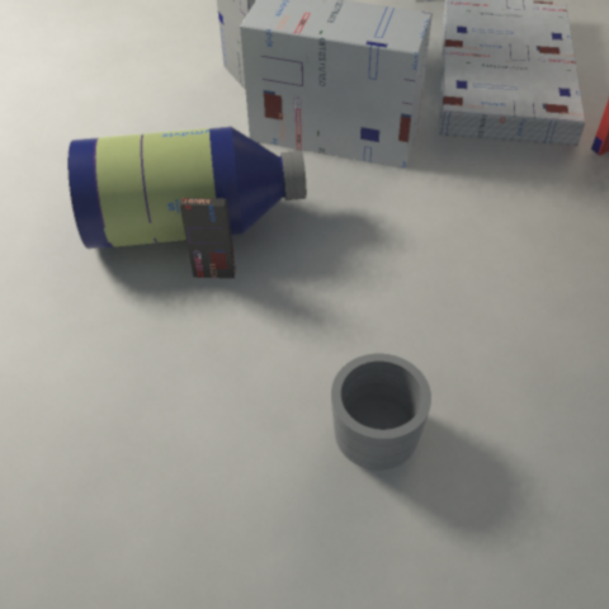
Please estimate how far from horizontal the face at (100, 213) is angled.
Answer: 69 degrees
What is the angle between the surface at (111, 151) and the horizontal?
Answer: 4 degrees
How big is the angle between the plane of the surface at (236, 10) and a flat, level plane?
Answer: 90 degrees
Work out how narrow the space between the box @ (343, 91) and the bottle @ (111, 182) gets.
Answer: 0.047 m
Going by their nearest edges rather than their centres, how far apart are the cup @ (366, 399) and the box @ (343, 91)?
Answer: 0.187 m
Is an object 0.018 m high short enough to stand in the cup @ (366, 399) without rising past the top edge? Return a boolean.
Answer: true
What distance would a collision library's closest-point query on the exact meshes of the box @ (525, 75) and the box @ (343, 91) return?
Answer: 0.016 m
